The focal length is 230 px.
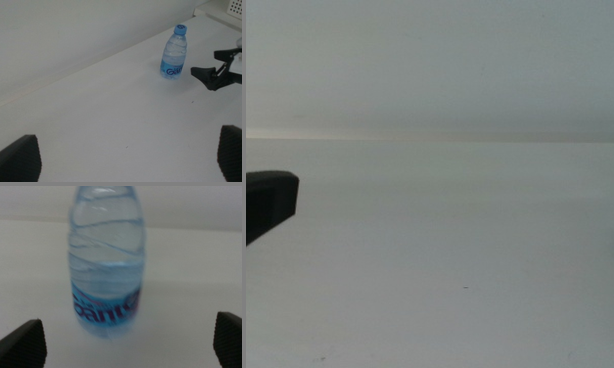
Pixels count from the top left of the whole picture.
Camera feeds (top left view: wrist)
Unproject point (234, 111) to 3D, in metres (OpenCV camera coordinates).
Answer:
(0.293, 0.053, 0.591)

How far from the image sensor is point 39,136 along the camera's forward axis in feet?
1.776

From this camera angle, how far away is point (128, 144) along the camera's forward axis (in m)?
0.525

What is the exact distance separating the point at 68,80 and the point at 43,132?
0.182 metres

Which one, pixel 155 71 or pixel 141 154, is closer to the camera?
pixel 141 154

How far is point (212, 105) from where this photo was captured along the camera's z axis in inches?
23.67

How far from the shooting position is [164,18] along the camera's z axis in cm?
86.9

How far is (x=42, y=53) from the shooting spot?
64.7cm

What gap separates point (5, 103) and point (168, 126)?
46.8 centimetres

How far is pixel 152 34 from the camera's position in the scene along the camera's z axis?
0.882 metres

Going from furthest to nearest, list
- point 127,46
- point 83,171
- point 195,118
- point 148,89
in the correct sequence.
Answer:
point 127,46
point 148,89
point 195,118
point 83,171

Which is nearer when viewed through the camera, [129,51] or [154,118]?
[154,118]

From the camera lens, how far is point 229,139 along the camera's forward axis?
4.25 inches

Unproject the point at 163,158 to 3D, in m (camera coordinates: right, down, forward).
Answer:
(0.094, 0.149, 0.501)

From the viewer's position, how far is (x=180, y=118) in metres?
0.571

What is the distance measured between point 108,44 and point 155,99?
0.925 feet

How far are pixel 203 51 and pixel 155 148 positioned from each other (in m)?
0.399
